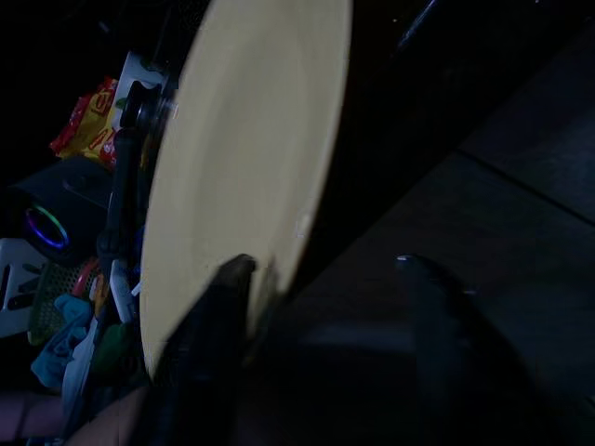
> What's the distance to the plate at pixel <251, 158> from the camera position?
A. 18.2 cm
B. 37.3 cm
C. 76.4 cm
A
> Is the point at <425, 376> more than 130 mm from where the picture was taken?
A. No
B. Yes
A
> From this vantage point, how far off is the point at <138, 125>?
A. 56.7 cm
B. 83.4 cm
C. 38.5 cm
C
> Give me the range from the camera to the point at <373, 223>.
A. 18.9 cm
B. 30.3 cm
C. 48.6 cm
A
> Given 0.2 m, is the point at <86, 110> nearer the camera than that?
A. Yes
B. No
B
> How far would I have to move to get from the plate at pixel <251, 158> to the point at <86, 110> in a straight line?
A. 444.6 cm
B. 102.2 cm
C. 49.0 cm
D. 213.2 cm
C
